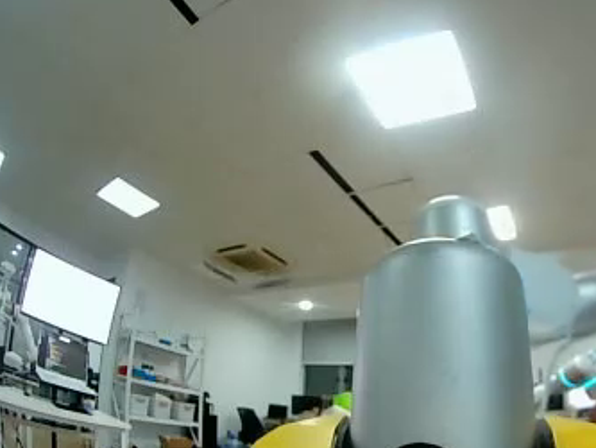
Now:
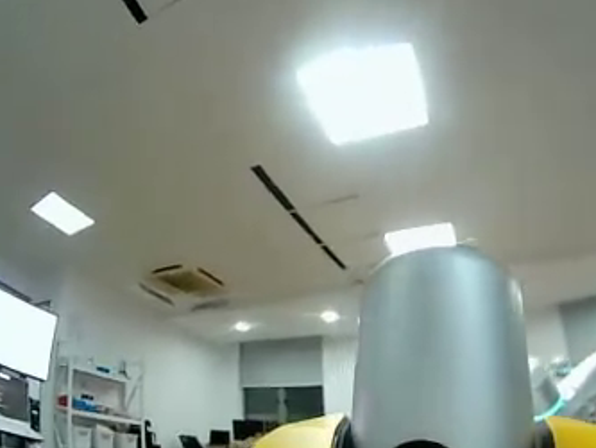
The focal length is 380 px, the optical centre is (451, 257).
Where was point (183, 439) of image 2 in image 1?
[240, 411]
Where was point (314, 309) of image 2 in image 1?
hidden
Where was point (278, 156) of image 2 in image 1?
[332, 142]
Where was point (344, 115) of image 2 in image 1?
[393, 102]
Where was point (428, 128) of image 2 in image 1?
[476, 112]
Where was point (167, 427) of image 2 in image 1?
[225, 399]
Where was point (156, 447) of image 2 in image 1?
[213, 417]
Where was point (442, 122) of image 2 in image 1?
[490, 107]
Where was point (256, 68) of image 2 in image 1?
[306, 61]
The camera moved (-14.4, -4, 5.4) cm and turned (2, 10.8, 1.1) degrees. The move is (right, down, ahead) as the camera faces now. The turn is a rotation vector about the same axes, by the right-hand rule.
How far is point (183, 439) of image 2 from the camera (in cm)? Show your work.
Same point in image 1: (240, 411)
Lens distortion: too large to triangulate
Estimated depth ≈ 370.8 cm
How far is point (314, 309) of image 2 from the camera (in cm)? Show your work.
Same point in image 1: hidden, so can't triangulate
Estimated depth ≈ 446.0 cm
